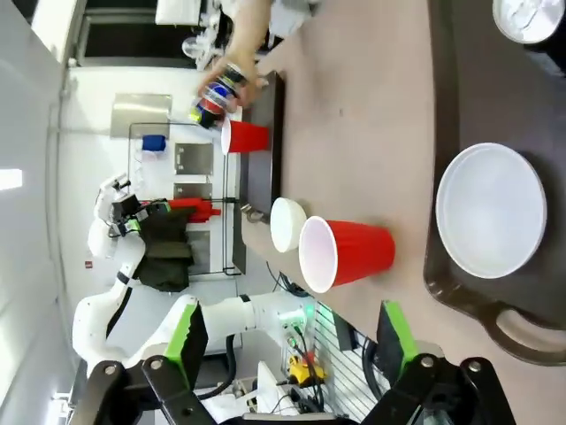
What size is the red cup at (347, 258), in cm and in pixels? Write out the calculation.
Real size ≈ 12.8 cm
Opposite edges: (299, 251), (390, 266)
Size in pixels = sqrt((390 - 299)^2 + (266 - 251)^2) = 92 px
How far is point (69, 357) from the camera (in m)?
3.10
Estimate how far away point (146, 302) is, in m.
3.88
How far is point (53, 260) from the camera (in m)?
2.96
